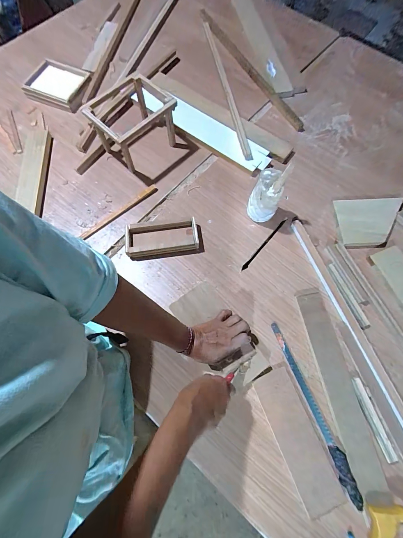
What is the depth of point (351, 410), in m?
0.44
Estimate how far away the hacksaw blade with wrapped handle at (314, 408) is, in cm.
44.7
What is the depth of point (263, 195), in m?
0.50
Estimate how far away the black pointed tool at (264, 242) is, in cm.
56.5
